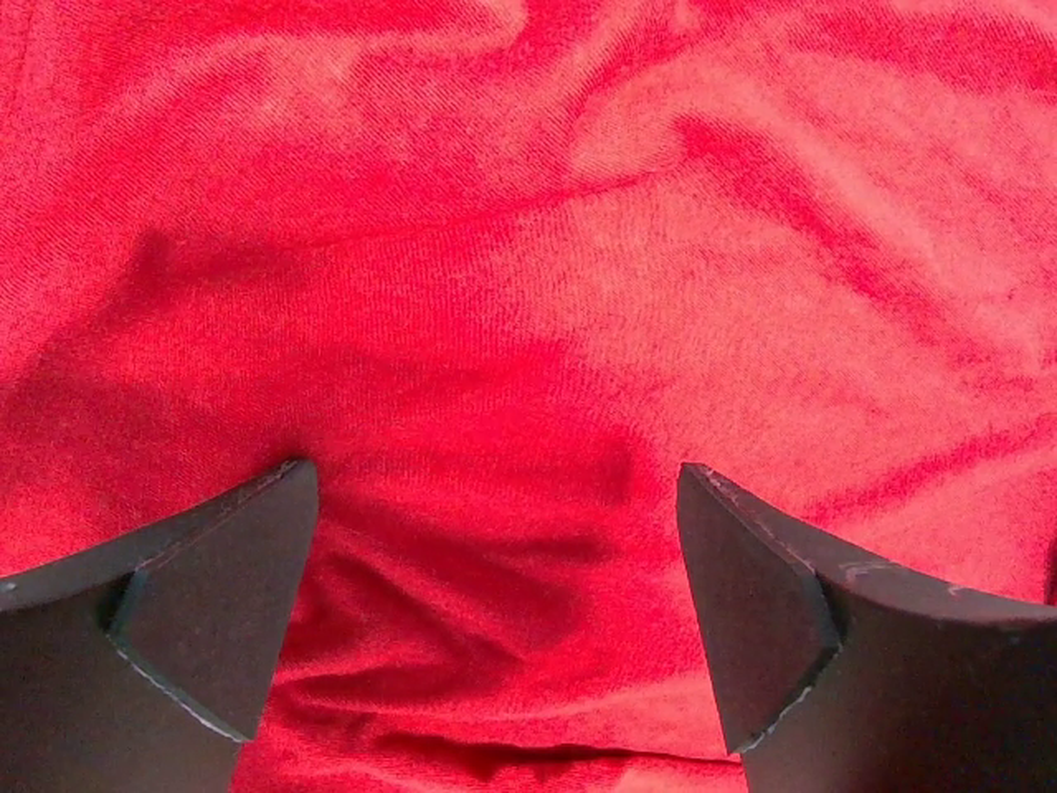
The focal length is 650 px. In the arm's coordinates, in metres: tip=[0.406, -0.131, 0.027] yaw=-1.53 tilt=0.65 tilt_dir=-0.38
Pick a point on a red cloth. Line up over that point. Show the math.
Red cloth: pixel (504, 260)
Going straight down, the gripper lands at: (481, 458)
Error right in the picture ≈ 0.006 m
Error up in the picture ≈ 0.048 m
Picture right, in the arm's axes = (cos(yaw), sin(yaw)) = (cos(-1.53), sin(-1.53)) = (0.041, -0.999)
Picture up, in the arm's axes = (-sin(yaw), cos(yaw)) = (0.999, 0.041)
Move = error right × picture right + error up × picture up = 0.006 × (0.041, -0.999) + 0.048 × (0.999, 0.041) = (0.048, -0.004) m
Target = tip + move = (0.406, -0.131) + (0.048, -0.004) = (0.454, -0.135) m
Distance to move = √(0.048² + (-0.004)²) = 0.048 m
Already lined up (within 0.02 m)? 0.048 ≥ 0.02, so no
